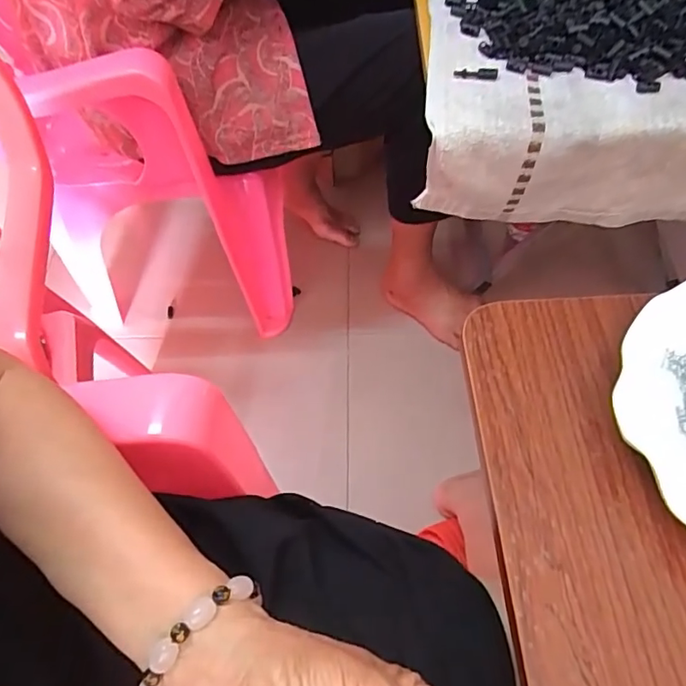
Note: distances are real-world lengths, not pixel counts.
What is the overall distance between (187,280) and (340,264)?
0.298m

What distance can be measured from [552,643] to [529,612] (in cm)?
1.5

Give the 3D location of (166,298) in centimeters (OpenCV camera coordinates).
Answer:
(-35.4, -8.8, 108.0)

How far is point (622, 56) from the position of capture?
502 mm

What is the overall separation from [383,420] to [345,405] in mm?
67

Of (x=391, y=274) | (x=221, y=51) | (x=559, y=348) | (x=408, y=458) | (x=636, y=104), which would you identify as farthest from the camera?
(x=391, y=274)

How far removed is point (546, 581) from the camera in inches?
10.13

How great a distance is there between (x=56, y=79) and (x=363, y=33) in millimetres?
346

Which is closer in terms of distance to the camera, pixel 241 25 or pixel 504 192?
pixel 504 192

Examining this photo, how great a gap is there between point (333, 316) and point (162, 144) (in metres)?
0.483

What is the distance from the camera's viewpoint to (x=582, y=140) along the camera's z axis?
475 millimetres

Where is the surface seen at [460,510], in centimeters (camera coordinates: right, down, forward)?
(16.3, 23.1, 74.6)

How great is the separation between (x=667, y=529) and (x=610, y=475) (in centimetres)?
3.5

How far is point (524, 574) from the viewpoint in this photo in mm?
261

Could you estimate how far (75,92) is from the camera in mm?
569

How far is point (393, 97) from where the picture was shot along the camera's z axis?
61.9 cm

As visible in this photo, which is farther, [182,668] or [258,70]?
[258,70]

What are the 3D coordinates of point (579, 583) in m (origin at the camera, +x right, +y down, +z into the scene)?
(0.113, 0.115, 0.256)

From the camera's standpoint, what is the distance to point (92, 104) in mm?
610

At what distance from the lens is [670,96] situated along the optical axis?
49.3cm

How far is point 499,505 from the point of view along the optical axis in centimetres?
27.8

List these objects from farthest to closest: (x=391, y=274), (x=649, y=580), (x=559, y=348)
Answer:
(x=391, y=274)
(x=559, y=348)
(x=649, y=580)
